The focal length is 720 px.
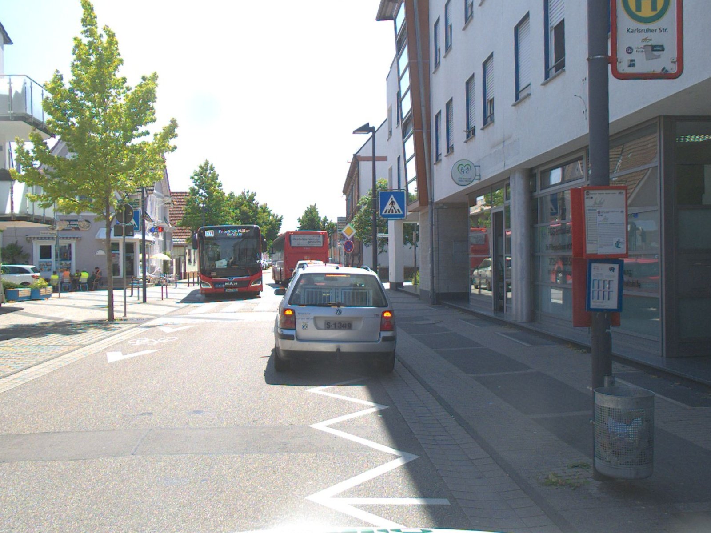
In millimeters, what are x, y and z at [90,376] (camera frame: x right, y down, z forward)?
(-3753, 1489, 10081)

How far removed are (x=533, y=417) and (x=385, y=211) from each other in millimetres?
13847

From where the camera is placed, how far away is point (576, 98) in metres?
11.2

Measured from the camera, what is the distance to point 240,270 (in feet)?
95.8

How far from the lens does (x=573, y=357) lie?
1060 centimetres

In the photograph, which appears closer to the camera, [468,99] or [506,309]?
[506,309]

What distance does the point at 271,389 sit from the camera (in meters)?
8.81

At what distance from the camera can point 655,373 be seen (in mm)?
8941

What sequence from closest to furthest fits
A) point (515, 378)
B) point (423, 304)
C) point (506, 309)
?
1. point (515, 378)
2. point (506, 309)
3. point (423, 304)

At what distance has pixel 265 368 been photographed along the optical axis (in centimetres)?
1036

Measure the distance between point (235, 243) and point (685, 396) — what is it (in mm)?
23325

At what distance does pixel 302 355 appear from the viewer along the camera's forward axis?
947 centimetres

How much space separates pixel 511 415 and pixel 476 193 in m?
14.4

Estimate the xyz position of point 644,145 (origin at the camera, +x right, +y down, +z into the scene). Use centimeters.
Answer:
(478, -191, 1202)

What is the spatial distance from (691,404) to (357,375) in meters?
4.20

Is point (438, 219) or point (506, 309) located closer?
point (506, 309)

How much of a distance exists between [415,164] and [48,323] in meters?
12.1

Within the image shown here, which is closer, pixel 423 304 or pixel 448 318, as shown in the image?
pixel 448 318

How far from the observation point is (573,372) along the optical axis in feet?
30.5

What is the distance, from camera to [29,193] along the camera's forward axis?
21872 millimetres

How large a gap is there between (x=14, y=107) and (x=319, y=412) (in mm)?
18655

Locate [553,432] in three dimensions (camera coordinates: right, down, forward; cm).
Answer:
(173, 138, 634)

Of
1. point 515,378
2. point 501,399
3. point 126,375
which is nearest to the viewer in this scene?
point 501,399
